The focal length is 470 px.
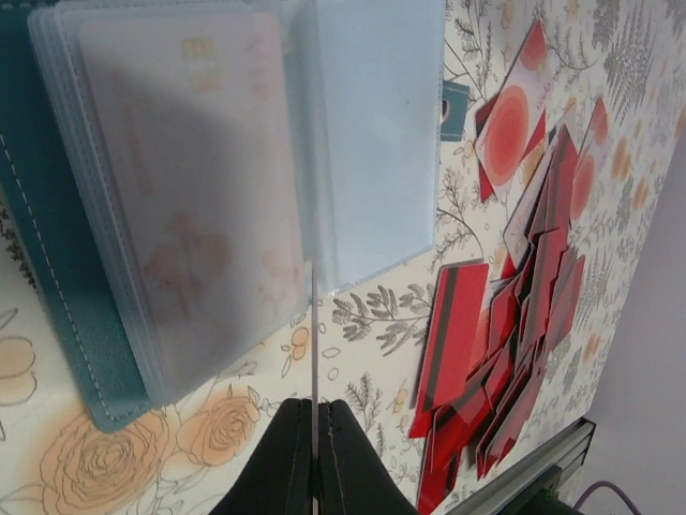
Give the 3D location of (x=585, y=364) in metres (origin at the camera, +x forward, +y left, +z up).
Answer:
(0.613, -0.308, -0.136)

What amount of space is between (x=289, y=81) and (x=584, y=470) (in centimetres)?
87.5

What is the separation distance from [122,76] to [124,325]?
5.6 cm

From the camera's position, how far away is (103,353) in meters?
0.108

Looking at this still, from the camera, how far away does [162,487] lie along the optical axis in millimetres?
144

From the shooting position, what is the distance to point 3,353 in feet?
0.324

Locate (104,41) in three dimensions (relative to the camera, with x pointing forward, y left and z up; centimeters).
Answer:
(8.7, 4.7, 4.2)

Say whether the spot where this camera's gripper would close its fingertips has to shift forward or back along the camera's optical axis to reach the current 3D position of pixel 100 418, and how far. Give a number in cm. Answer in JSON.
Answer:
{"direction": "forward", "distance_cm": 2.1}

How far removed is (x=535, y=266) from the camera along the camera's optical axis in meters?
0.334

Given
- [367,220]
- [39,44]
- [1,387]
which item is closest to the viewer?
[39,44]

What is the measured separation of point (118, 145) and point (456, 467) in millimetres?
330

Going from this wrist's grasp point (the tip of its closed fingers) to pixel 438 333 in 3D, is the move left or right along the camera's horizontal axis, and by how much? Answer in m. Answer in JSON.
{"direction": "right", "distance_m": 0.058}

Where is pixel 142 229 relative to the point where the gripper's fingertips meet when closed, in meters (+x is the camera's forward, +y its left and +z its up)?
(0.007, 0.040, 0.041)

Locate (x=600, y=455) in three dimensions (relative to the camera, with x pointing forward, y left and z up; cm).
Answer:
(77.6, -41.4, -31.9)

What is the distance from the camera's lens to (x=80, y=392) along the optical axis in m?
0.112

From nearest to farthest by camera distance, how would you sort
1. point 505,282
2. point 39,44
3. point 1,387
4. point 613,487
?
point 39,44 → point 1,387 → point 505,282 → point 613,487

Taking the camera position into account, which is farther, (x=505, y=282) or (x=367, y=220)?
(x=505, y=282)

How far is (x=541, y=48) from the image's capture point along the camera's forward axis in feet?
0.881

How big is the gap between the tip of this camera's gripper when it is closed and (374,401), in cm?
14.3

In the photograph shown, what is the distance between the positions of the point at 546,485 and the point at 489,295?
14.78 inches

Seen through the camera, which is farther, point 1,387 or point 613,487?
point 613,487

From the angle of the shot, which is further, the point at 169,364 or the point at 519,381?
the point at 519,381

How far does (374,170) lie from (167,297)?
82 mm

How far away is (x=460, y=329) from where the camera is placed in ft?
0.916

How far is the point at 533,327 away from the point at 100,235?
332 millimetres

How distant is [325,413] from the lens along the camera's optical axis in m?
0.085

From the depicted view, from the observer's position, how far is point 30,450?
0.357 feet
